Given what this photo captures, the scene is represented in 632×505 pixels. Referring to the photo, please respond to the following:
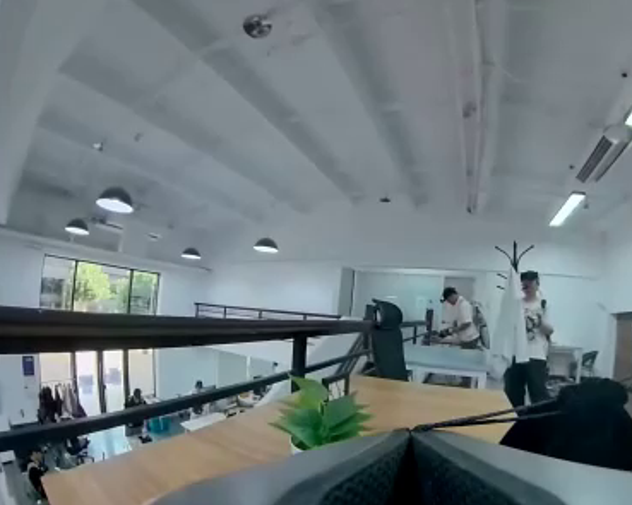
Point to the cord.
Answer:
(463, 425)

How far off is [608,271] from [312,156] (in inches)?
238.18

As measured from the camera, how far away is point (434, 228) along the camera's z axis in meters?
5.144

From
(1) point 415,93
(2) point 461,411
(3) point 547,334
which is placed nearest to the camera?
(2) point 461,411

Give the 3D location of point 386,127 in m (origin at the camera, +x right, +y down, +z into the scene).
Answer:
(0.885, -1.792, 3.502)

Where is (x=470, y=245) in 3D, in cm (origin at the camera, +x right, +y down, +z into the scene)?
(307.7, -24.7, 467.0)

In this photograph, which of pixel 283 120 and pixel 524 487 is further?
pixel 283 120

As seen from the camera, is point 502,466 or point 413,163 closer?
point 502,466

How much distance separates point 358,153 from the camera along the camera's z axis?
436.7cm

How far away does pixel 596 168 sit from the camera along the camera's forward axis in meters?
1.678

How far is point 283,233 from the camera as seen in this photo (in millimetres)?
6840

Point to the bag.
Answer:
(586,425)

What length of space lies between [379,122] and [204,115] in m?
2.501

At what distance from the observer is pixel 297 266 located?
20.660 ft

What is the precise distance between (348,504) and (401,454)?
3.4cm

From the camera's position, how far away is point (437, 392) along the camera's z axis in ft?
2.862

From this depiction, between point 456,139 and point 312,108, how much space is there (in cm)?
203.8

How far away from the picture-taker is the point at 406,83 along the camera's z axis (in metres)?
2.686

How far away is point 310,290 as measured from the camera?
5.961 metres
